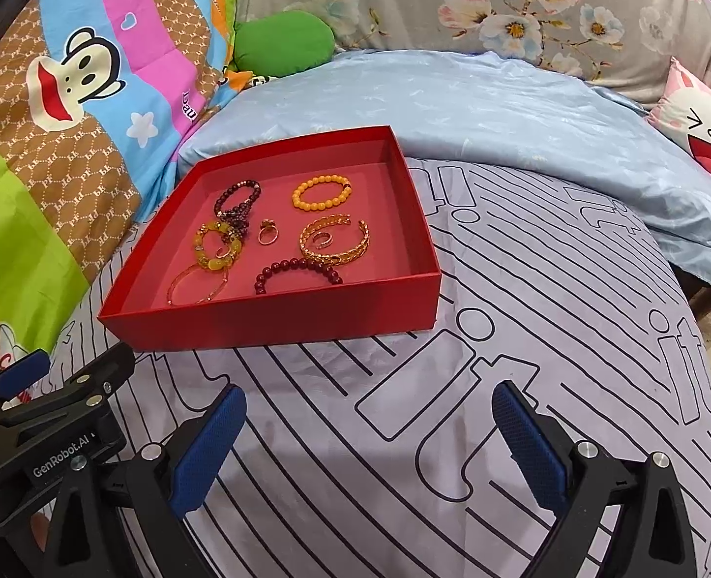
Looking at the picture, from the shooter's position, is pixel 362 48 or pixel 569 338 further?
pixel 362 48

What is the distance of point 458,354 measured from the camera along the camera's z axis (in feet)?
0.57

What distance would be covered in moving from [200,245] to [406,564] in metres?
0.30

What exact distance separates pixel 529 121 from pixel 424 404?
440 mm

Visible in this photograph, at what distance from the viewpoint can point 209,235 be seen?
29.0 centimetres

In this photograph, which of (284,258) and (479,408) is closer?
(479,408)

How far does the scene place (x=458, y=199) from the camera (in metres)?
0.28

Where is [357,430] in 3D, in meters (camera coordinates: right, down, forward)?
(0.001, 0.076, 0.152)

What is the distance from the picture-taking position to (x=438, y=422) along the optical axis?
149mm

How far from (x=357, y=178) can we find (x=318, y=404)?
0.24 m

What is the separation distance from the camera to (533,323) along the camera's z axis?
17.9 cm

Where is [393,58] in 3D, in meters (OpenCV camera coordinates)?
(0.109, -0.727, 0.755)

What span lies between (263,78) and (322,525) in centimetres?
99.2

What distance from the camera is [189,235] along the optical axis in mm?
297

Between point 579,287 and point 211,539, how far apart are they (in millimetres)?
306

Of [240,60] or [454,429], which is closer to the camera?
[454,429]

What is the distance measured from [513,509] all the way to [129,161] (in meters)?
0.55

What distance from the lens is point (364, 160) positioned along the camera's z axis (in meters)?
0.34

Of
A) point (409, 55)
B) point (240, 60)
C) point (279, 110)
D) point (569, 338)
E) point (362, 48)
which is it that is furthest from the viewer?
point (362, 48)

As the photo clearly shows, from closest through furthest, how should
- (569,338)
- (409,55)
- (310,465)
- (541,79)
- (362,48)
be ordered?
(310,465) < (569,338) < (541,79) < (409,55) < (362,48)

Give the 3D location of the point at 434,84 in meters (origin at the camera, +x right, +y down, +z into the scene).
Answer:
(0.154, -0.415, 0.501)

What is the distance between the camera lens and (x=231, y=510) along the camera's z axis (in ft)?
0.41

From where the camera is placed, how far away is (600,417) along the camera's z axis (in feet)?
0.42
